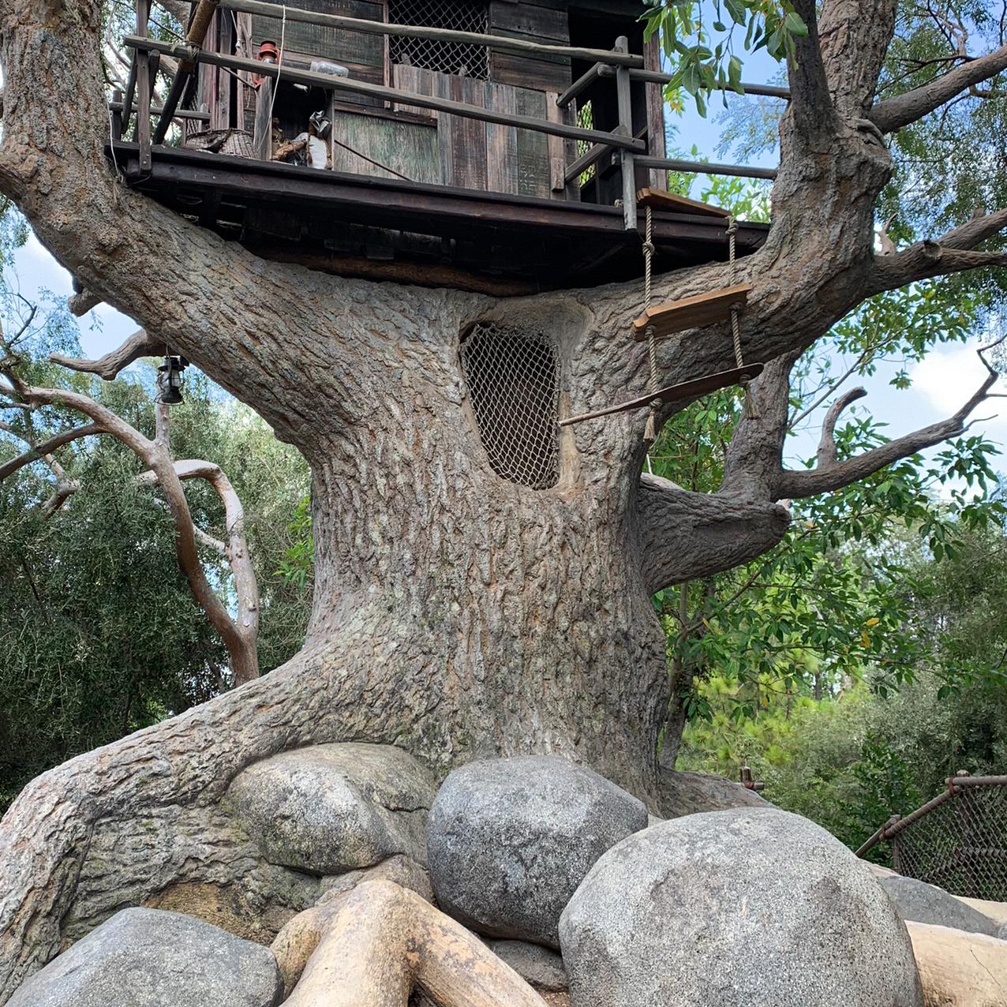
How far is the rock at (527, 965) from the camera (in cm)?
566.0
